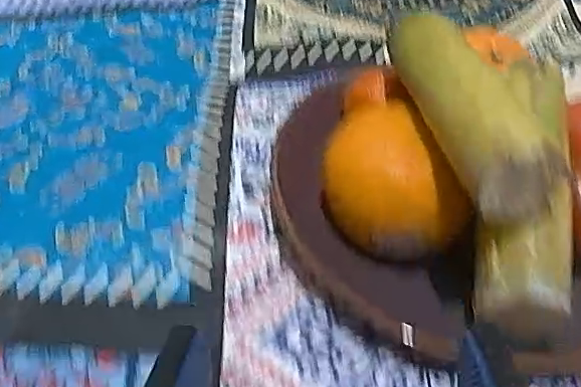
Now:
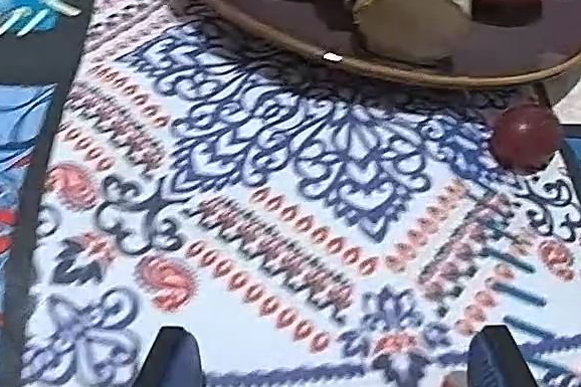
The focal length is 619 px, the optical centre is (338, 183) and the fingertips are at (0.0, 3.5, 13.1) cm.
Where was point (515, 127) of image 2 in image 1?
out of view
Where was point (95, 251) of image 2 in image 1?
out of view
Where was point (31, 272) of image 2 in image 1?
out of view
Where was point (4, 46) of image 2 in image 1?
[146, 317]
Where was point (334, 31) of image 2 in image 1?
[448, 311]
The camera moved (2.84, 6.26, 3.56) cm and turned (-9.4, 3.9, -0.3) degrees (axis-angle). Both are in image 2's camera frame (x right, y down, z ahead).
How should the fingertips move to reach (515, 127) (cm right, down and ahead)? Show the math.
Same point in image 1: out of view, so can't triangulate
Depth ≈ 19.0 cm
Right of the camera ≈ 5.6 cm
Down from the camera ≈ -1.8 cm
Offset = (right, down, depth) - fingertips = (5.6, -1.8, 19.0) - (0.0, 3.5, 13.1) = (5.6, -5.3, 5.9) cm
If I closed now, would that point be between the fingertips? no
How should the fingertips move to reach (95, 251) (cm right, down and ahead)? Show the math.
Same point in image 1: out of view, so can't triangulate
Depth ≈ 15.3 cm
Right of the camera ≈ -6.4 cm
Down from the camera ≈ 1.8 cm
Offset = (right, down, depth) - fingertips = (-6.4, 1.8, 15.3) - (0.0, 3.5, 13.1) = (-6.4, -1.7, 2.2) cm
If I closed now, would that point be between the fingertips? no
